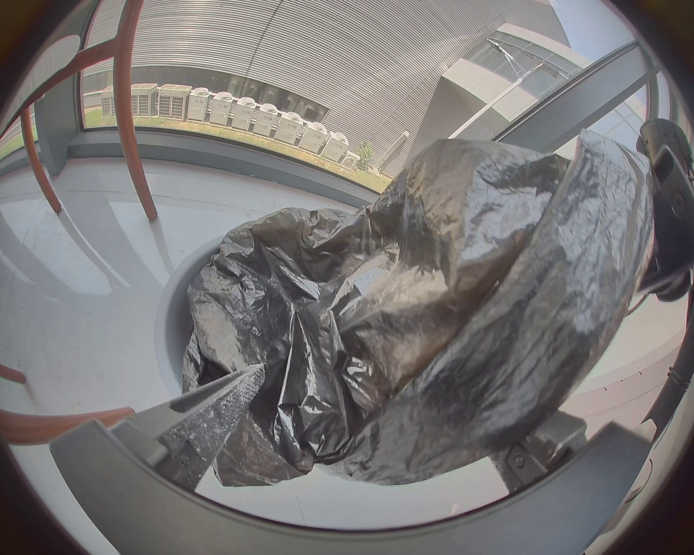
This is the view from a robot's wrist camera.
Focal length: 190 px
The surface at 245,200 sits deeper in the scene than the surface at 179,245, by 5.4 in.
The surface at 289,155 sits deeper in the scene than the surface at 234,150, by 4.0 in.
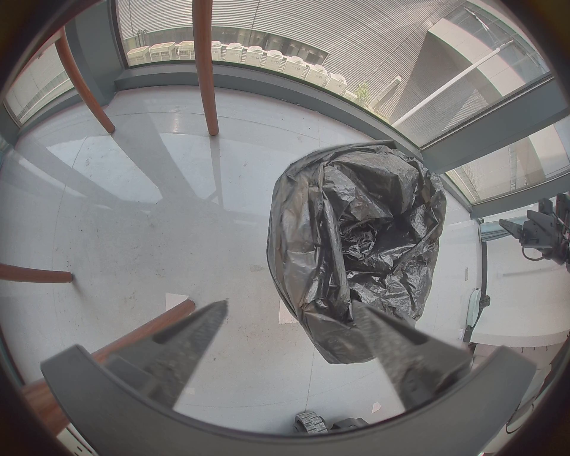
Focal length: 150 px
The surface at 235,202 sits deeper in the scene than the surface at 386,181, by 8.0 in.
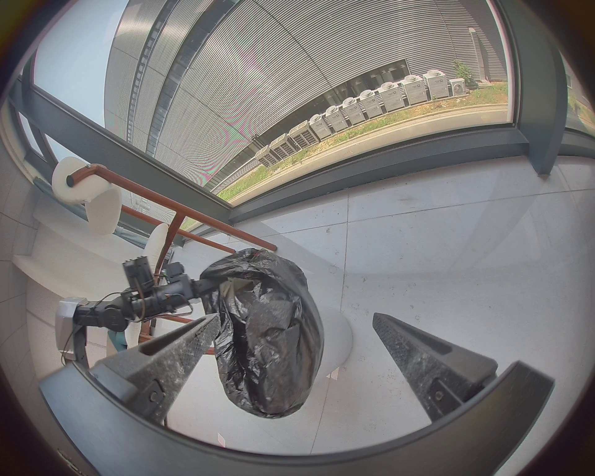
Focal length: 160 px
The surface at 294,138 sits deeper in the scene than the surface at 421,149, by 5.5 in.
